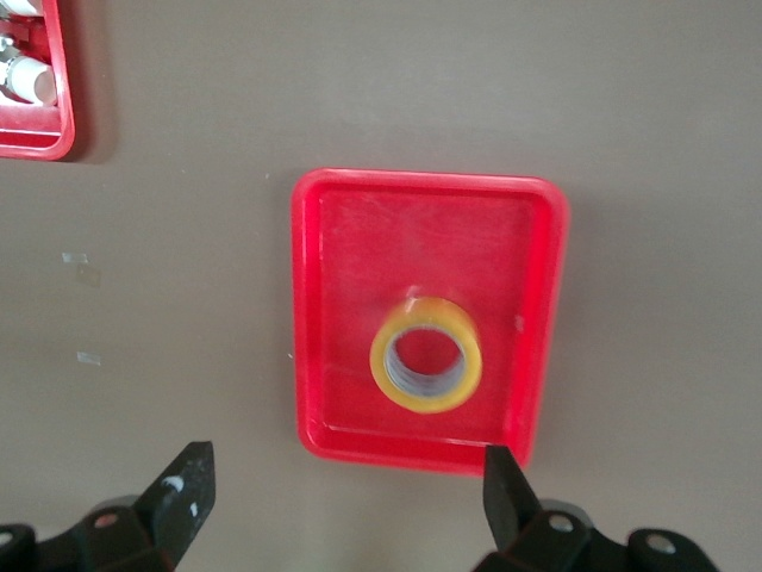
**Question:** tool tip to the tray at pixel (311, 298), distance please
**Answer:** Around 34.1 cm, I'd say.

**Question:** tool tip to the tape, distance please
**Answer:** Around 35.9 cm, I'd say.

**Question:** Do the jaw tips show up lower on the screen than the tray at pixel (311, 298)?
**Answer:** Yes.

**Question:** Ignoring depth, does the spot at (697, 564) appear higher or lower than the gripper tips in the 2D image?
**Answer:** The spot at (697, 564) is lower in the 2D image.

